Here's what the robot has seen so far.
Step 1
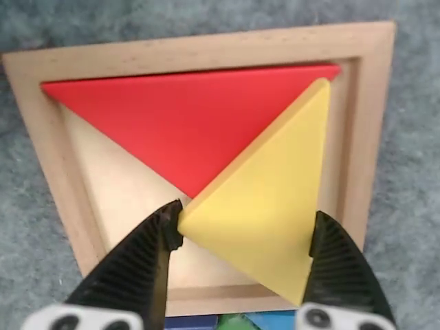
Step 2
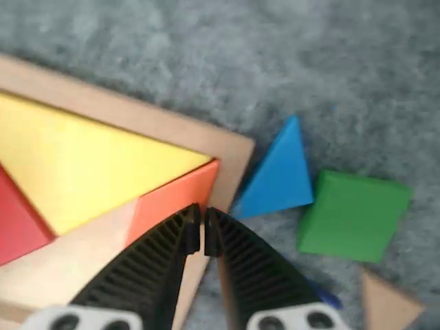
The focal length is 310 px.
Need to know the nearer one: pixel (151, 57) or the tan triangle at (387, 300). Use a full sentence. Of pixel (151, 57) and the tan triangle at (387, 300), nearest the camera position is pixel (151, 57).
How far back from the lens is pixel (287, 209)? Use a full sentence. The camera's distance to pixel (287, 209) comes out to 0.13 metres.
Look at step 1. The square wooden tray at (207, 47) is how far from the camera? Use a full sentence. The range from the camera to the square wooden tray at (207, 47) is 0.10 metres.
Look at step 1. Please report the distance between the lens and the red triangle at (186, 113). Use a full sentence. The range from the camera to the red triangle at (186, 113) is 0.11 metres.
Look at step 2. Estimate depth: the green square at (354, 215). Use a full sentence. From where the picture was taken, the green square at (354, 215) is about 0.12 metres away.
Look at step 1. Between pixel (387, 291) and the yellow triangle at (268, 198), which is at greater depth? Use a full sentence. Seen from the camera, of pixel (387, 291) and the yellow triangle at (268, 198) the further one is pixel (387, 291).
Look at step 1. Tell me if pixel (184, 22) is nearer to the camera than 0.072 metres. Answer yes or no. No
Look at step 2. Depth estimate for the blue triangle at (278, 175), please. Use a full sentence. From the lens, the blue triangle at (278, 175) is about 0.12 metres away.
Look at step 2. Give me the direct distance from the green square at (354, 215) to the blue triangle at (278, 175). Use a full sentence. As the crow flies, the green square at (354, 215) to the blue triangle at (278, 175) is 0.03 metres.
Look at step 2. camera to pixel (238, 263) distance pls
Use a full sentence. Pixel (238, 263) sits 0.09 metres from the camera.
